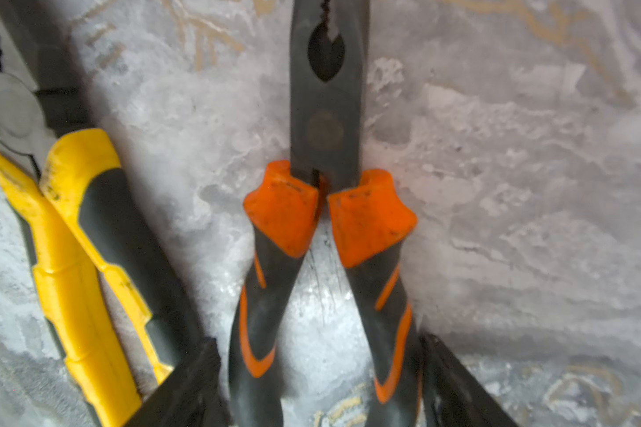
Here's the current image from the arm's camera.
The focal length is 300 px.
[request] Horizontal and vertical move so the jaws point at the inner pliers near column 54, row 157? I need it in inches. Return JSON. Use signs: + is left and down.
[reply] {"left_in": 2.9, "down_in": -2.3}
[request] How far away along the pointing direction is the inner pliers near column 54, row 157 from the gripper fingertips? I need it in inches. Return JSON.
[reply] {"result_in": 0.4}
